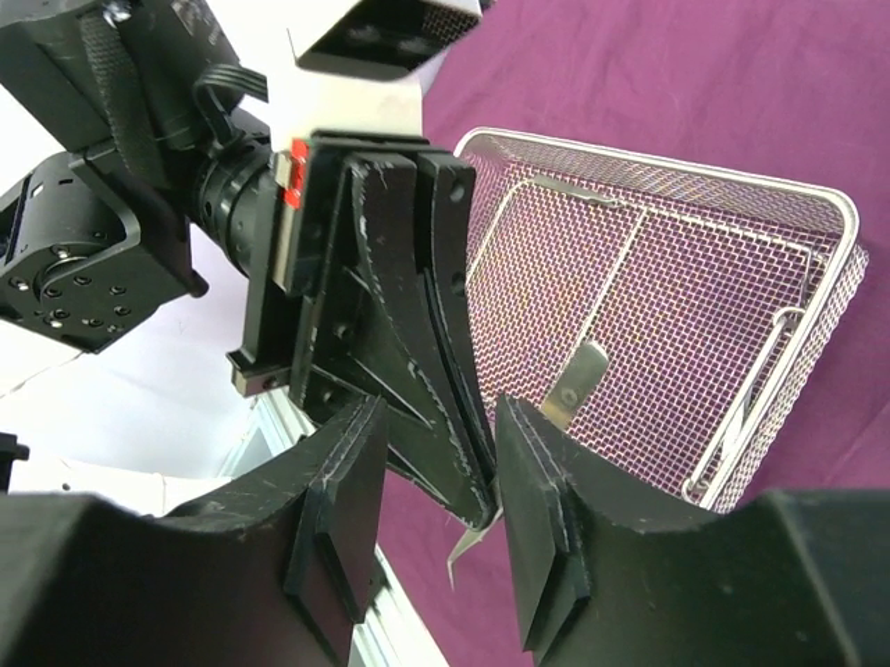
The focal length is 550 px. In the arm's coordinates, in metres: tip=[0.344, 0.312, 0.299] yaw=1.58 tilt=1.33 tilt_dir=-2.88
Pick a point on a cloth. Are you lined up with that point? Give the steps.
Cloth: at (761, 86)
Spot straight below the gripper: (724, 467)
Offset right in the picture ≈ 0.051 m
Offset up in the picture ≈ 0.278 m
Picture right, in the arm's axes = (cos(yaw), sin(yaw)) = (cos(1.58), sin(1.58)) = (-0.009, 1.000)
Picture up, in the arm's axes = (-sin(yaw), cos(yaw)) = (-1.000, -0.009)
Move = offset right · picture right + offset up · picture up = 0.051 · (-0.009, 1.000) + 0.278 · (-1.000, -0.009) = (-0.278, 0.048) m
Target = tip + move = (0.344, 0.312) + (-0.278, 0.048) = (0.066, 0.360) m
Length of the move = √((-0.278)² + 0.048²) = 0.282 m
Lined up (within 0.02 m)? 0.282 ≥ 0.02, so no
